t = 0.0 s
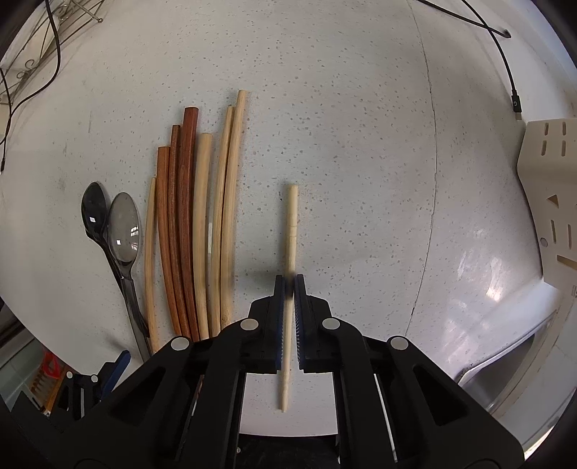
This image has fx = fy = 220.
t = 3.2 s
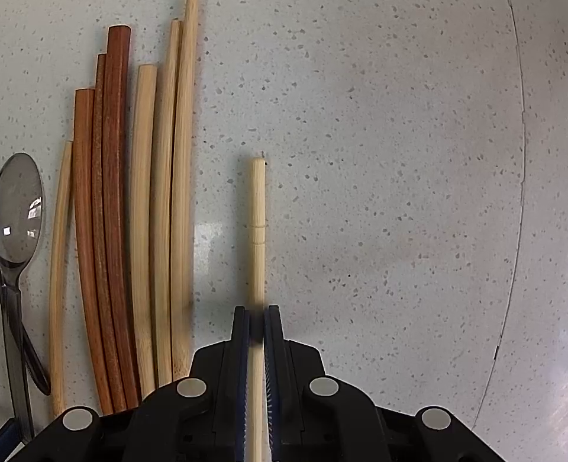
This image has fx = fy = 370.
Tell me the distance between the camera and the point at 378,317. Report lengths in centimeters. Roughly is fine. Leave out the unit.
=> 13
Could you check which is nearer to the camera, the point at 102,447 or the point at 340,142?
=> point at 102,447
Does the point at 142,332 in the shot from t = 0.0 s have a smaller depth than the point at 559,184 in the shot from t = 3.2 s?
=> No
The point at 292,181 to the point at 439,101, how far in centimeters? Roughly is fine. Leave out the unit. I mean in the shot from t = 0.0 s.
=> 12
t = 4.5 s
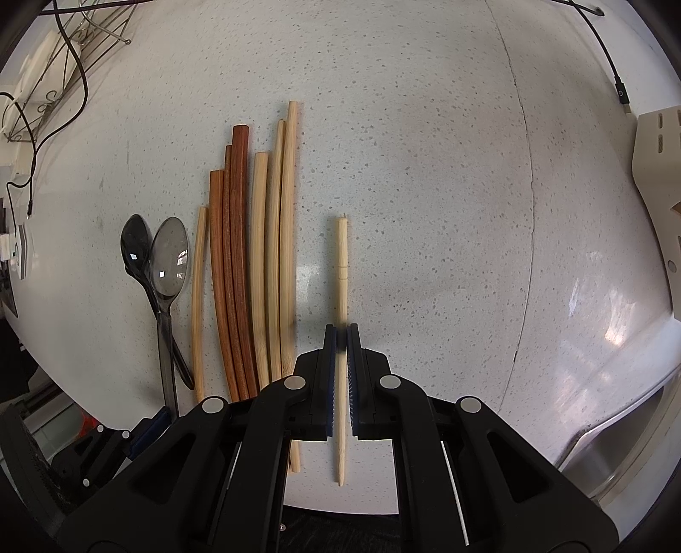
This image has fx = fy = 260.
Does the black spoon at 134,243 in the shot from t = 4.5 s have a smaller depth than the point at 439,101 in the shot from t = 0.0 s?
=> No
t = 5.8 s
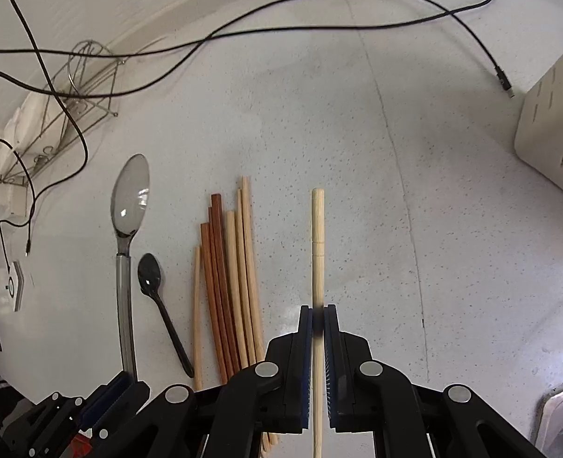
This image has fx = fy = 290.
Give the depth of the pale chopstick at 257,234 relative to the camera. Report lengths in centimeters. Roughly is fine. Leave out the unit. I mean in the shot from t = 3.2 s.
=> 12
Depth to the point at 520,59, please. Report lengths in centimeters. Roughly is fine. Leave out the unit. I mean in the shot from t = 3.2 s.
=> 11
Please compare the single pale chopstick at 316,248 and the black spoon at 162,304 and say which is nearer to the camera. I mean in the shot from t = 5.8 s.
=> single pale chopstick
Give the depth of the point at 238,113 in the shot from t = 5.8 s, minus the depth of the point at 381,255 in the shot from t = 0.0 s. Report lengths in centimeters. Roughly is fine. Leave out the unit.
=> 12
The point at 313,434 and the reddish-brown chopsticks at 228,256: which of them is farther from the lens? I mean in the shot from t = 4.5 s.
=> reddish-brown chopsticks at 228,256
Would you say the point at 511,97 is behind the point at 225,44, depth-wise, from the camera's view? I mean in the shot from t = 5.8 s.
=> No
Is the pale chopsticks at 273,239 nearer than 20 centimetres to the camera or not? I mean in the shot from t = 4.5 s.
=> Yes
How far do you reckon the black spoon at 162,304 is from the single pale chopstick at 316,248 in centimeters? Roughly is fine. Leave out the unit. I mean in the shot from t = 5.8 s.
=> 20
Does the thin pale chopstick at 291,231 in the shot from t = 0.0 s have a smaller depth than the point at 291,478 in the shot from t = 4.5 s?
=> Yes
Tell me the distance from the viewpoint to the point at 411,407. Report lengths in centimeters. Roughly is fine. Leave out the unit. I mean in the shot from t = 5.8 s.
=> 6
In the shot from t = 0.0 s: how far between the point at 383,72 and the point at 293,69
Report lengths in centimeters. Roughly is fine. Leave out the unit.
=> 6
